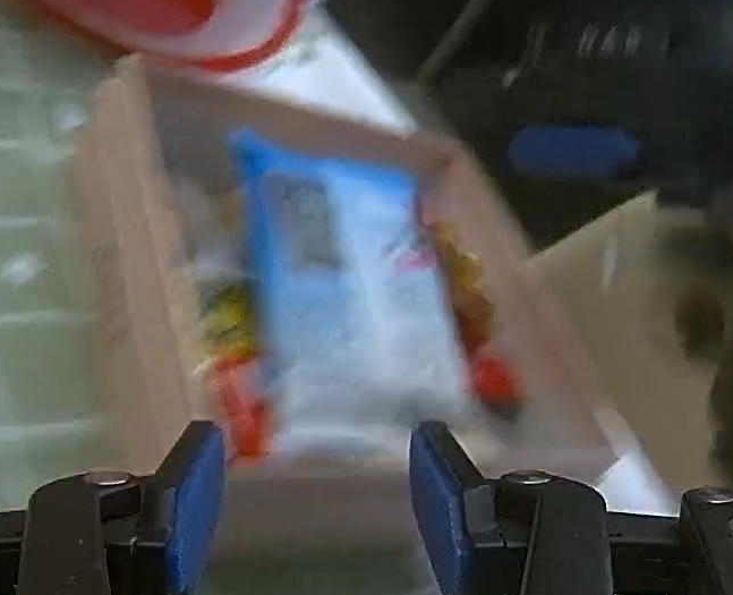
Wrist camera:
The distance from the camera to the point at (81,498) comes out to 9.4 cm.
The depth gap between the point at (122,145) and the farther point at (32,52) is 9.4 cm.
From the lens, the point at (313,557) is about 31.2 cm away.
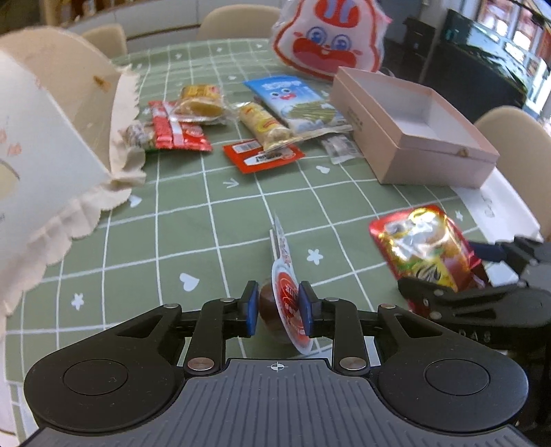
The distance from the camera to the point at (159,247) comes out to 19.8 cm.
The depth gap between the point at (255,250) and the farther point at (162,76) is 22.2 cm.
From the lens, the point at (219,328) is about 7.8 cm away.
